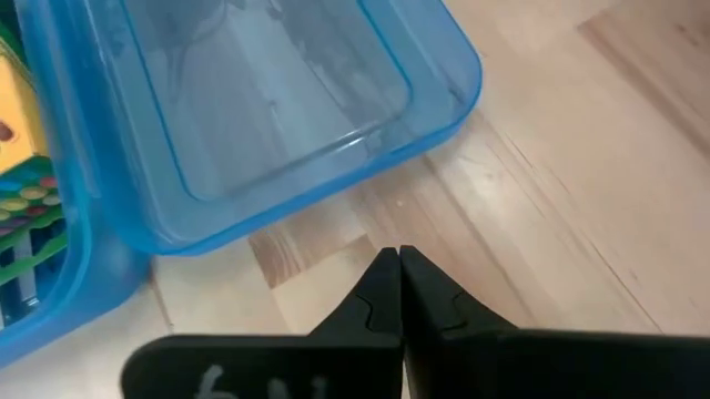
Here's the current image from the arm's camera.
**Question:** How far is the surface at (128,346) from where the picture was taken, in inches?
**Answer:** Roughly 5.9 in

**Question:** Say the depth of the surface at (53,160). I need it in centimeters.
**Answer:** Roughly 12.6 cm

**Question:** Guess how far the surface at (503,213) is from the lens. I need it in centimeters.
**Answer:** Roughly 13.2 cm

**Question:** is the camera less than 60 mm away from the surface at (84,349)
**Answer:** No

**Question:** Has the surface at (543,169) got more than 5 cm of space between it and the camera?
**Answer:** Yes

